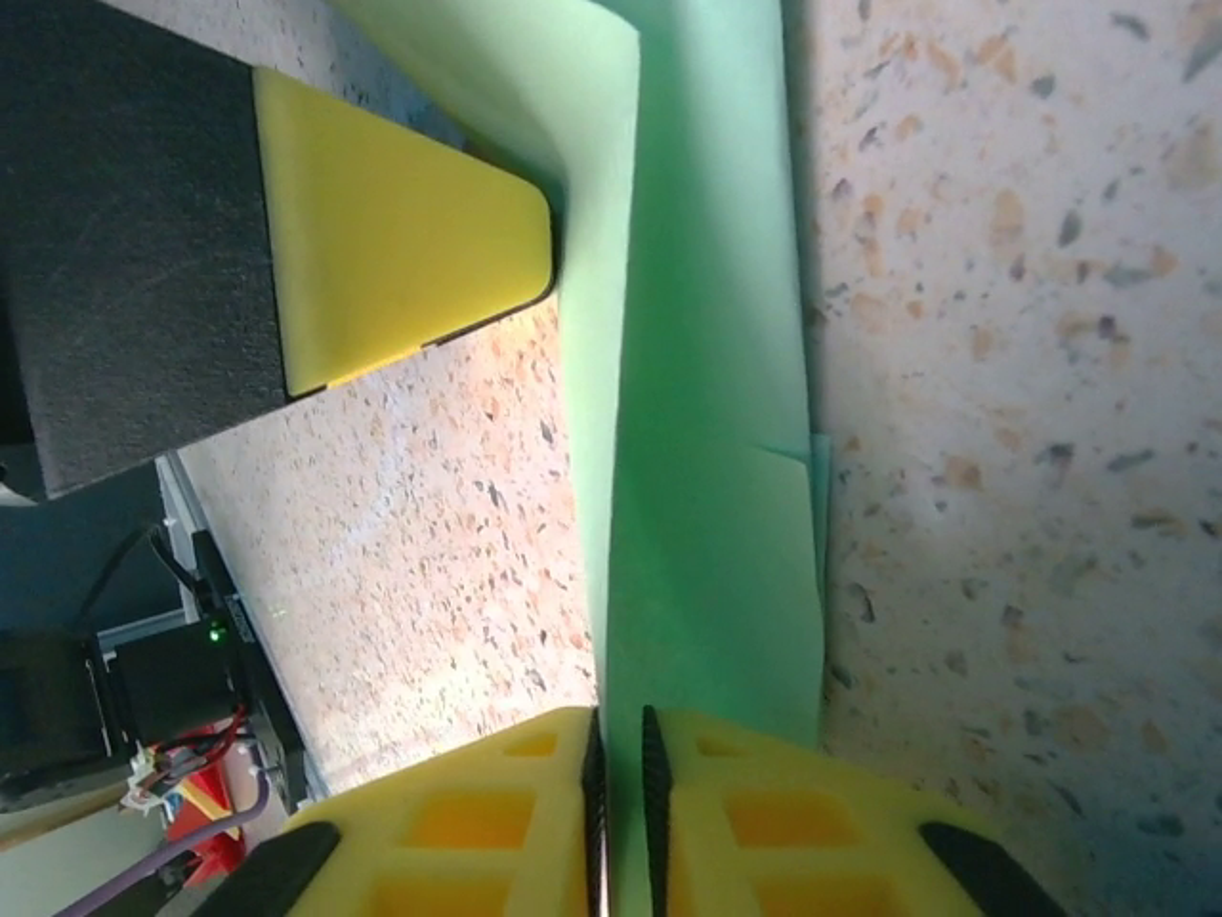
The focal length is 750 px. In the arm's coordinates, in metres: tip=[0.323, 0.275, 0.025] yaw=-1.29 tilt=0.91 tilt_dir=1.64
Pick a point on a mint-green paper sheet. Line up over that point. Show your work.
Mint-green paper sheet: pixel (638, 106)
Going straight down, the gripper lands at: (624, 743)
Error right in the image ≈ -0.008 m
Error up in the image ≈ 0.075 m
Image right, in the arm's axes = (cos(yaw), sin(yaw)) = (cos(-1.29), sin(-1.29)) = (0.277, -0.961)
Image up, in the arm's axes = (-sin(yaw), cos(yaw)) = (0.961, 0.277)
Move = error right · image right + error up · image up = -0.008 · (0.277, -0.961) + 0.075 · (0.961, 0.277) = (0.070, 0.028) m
New position = tip + move = (0.323, 0.275) + (0.070, 0.028) = (0.393, 0.303) m
Distance to move = √(0.070² + 0.028²) = 0.075 m
Lined up before moving (within 0.02 m)? 0.075 ≥ 0.02, so no
